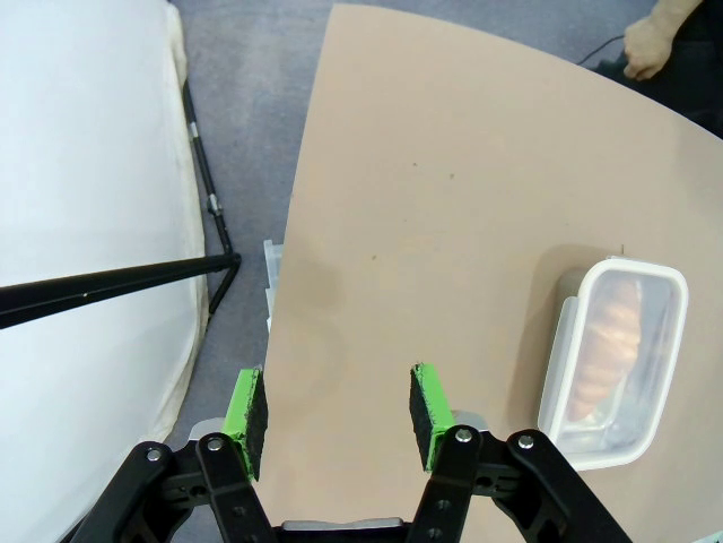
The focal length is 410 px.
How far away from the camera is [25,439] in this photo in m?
0.57

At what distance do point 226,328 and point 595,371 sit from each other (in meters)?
1.17

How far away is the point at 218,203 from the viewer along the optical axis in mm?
1242

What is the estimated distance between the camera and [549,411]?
0.31 m

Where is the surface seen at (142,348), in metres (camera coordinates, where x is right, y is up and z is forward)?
(-0.582, -0.190, 0.975)

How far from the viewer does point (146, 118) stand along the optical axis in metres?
0.98

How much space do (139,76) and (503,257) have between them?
1.08 m

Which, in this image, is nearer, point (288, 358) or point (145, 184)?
point (288, 358)

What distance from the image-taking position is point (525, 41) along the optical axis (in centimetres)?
117.6

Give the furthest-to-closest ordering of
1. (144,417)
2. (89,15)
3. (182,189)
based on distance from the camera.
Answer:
(182,189) > (144,417) > (89,15)

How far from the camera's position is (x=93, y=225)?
0.75 meters

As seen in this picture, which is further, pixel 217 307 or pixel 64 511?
pixel 217 307

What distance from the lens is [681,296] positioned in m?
0.29

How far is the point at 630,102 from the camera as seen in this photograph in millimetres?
330

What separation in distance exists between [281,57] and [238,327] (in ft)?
2.96

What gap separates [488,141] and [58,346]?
82.6 centimetres

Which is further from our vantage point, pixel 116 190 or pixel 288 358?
pixel 116 190

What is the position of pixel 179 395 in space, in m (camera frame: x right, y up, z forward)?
(-0.626, -0.403, 1.273)

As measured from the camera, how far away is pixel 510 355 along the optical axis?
351 millimetres

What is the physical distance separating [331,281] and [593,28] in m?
1.55

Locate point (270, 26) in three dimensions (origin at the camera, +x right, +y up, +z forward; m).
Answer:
(-0.307, 0.847, 1.183)

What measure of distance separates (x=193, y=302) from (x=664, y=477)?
49.57 inches

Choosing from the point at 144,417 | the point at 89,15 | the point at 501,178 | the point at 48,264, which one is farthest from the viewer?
the point at 144,417
